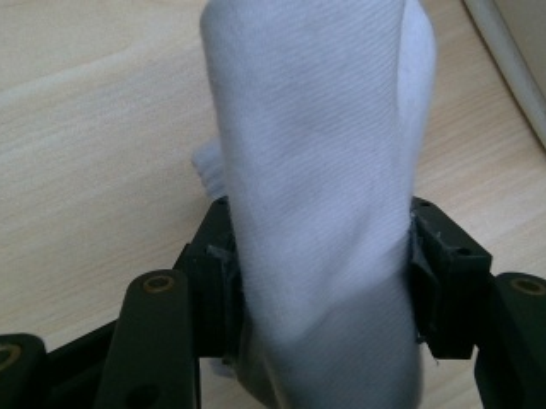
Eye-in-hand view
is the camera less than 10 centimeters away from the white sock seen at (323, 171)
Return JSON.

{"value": true}

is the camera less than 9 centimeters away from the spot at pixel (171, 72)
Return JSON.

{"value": false}

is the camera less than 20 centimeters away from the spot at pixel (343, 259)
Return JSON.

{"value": true}

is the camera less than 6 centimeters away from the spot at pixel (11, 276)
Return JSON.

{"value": false}

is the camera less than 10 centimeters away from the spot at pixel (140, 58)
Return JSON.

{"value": false}

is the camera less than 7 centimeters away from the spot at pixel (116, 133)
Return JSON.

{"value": false}

